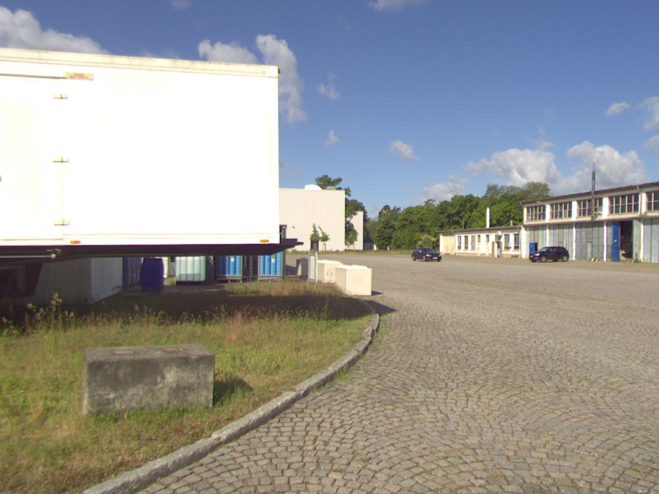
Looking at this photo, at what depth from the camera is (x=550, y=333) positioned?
8818 millimetres

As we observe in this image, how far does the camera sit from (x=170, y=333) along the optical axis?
771 centimetres

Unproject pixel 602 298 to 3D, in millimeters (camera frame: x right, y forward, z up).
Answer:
(8224, 15670, -1484)

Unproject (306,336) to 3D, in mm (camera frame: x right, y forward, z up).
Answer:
(-309, 7651, -1240)

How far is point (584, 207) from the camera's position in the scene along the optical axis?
2309 inches

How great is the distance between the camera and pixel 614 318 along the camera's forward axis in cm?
1100

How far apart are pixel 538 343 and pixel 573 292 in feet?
35.5

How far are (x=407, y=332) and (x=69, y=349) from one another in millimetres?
5004

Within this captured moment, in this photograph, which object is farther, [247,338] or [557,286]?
[557,286]

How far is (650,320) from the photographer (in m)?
10.7

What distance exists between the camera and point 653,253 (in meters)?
49.0

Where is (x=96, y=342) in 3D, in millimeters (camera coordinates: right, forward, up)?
(-2780, 6510, -1105)

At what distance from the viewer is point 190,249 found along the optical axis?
7.98 meters

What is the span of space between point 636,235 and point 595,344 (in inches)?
1939

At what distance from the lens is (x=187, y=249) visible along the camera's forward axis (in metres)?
7.96

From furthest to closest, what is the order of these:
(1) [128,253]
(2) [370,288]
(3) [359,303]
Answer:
(2) [370,288], (3) [359,303], (1) [128,253]

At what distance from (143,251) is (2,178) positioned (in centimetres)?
192

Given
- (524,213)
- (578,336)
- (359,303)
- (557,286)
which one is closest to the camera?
(578,336)

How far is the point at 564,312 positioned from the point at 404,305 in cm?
373

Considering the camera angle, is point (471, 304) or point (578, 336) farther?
point (471, 304)

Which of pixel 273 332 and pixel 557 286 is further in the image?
pixel 557 286

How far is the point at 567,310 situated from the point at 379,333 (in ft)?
19.6

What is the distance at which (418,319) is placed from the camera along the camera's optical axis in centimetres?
1053
